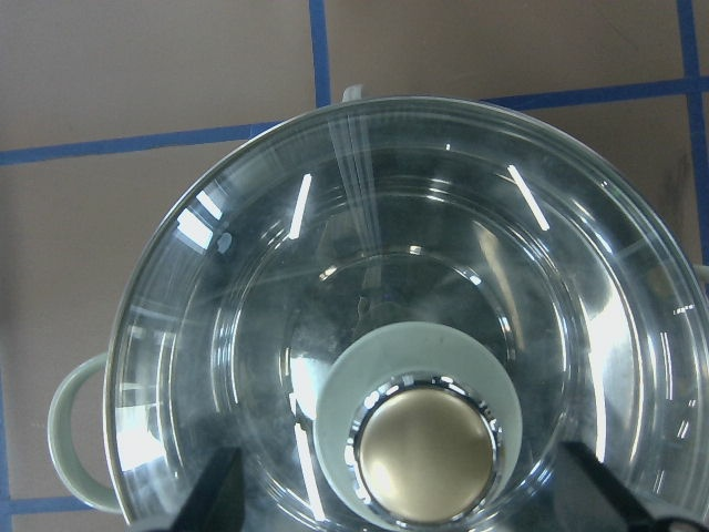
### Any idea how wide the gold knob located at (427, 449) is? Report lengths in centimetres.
3.7 centimetres.

